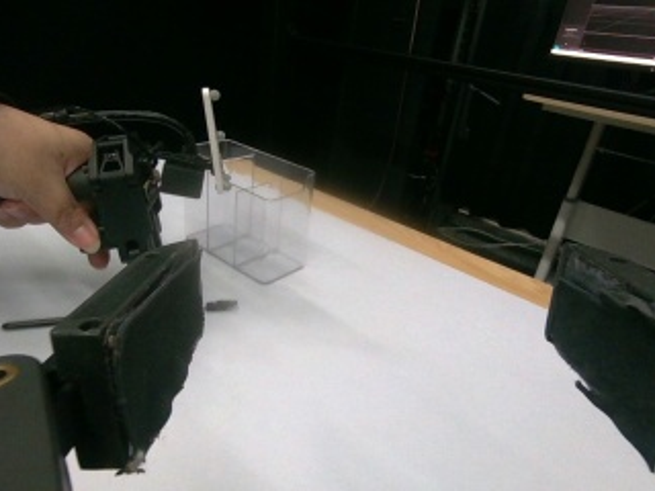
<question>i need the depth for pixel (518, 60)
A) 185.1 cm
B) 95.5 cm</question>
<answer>A</answer>
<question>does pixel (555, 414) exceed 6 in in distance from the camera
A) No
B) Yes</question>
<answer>B</answer>
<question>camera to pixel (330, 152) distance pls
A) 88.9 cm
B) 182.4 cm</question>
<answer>B</answer>
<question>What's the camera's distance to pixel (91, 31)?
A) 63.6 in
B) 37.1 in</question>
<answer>B</answer>
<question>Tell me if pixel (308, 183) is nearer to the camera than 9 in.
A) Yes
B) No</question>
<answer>B</answer>
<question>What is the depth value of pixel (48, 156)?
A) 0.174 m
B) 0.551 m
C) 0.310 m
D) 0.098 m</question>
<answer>C</answer>
